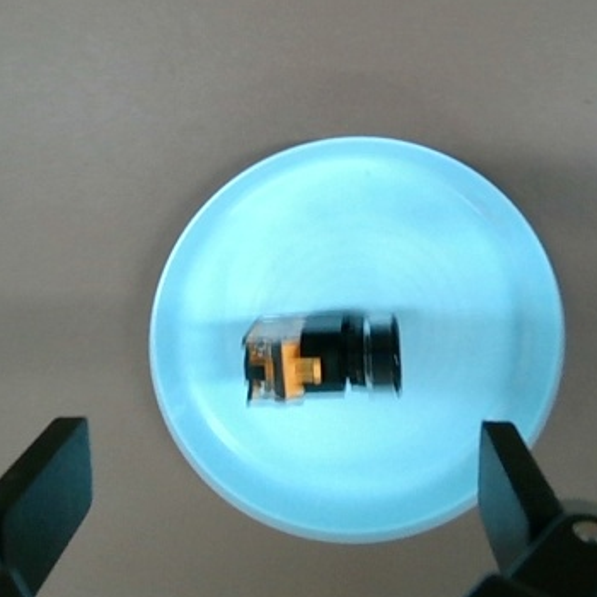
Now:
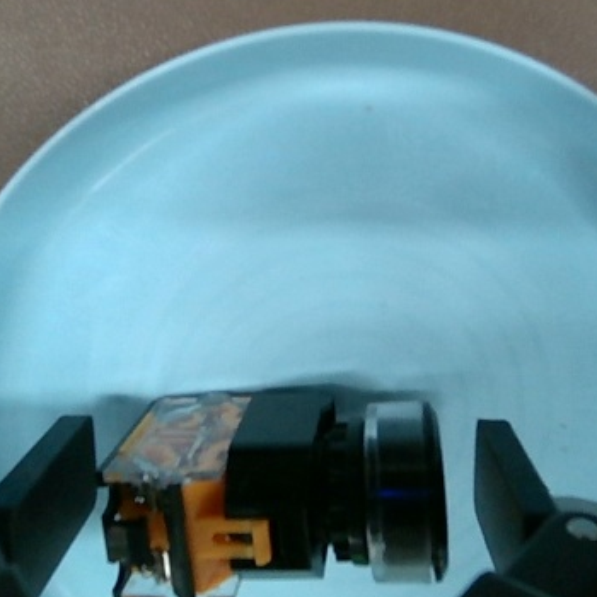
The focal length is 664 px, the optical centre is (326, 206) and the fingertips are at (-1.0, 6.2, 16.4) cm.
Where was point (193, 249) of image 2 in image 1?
[281, 242]
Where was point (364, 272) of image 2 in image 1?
[365, 253]
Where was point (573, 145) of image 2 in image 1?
[469, 195]
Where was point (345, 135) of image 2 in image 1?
[357, 186]
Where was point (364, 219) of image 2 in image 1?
[365, 227]
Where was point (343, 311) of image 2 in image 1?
[354, 273]
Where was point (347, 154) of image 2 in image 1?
[357, 196]
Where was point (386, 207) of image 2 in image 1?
[376, 222]
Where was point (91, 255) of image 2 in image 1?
[230, 245]
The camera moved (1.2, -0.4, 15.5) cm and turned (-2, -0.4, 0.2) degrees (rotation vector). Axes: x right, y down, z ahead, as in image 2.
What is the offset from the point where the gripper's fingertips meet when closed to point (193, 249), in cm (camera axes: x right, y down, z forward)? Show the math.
In image 1: (281, 242)
Lens distortion: small
Without the rotation = (281, 242) rotated by (2, 0.4, -0.2) degrees = (286, 219)
Parallax in x = 286 - 193 = 93 px
Pixels from centre = 286 - 326 = -40 px
Depth = (focal length * move right - pixels from centre * move ahead) / parallax = (664 * 1.2 - (-40) * 15.5) / 93 = (796.8 - (-620)) / 93 = 1416.8 / 93 = 15.2 cm
Right of the camera = (x - centre x) * depth / focal length = (193 - 326) * 15.2 / 664 = -3.0 cm
Down from the camera = (y - centre y) * depth / focal length = (249 - 206) * 15.2 / 664 = 1.0 cm
Offset = (right, down, depth) - fingertips = (-3.0, 1.0, 15.2) - (-1.0, 6.2, 16.4) = (-2.0, -5.2, -1.2) cm
Is that point where the fingertips would close? no
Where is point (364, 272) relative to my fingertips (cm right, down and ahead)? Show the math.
In image 1: (365, 253)
Lens distortion: small
Without the rotation = (365, 253) rotated by (2, 0.4, -0.2) degrees = (370, 230)
Parallax in y = 230 - 272 = -42 px
Pixels from centre = 230 - 206 = 24 px
Depth = (focal length * move down - pixels from centre * move ahead) / parallax = (664 * (-0.4) - 24 * 15.5) / (-42) = (-265.6 - 372) / (-42) = -637.6 / (-42) = 15.2 cm
Right of the camera = (x - centre x) * depth / focal length = (364 - 326) * 15.2 / 664 = 0.9 cm
Down from the camera = (y - centre y) * depth / focal length = (272 - 206) * 15.2 / 664 = 1.5 cm
Offset = (right, down, depth) - fingertips = (0.9, 1.5, 15.2) - (-1.0, 6.2, 16.4) = (1.9, -4.7, -1.2) cm
Is that point where the fingertips would close? no
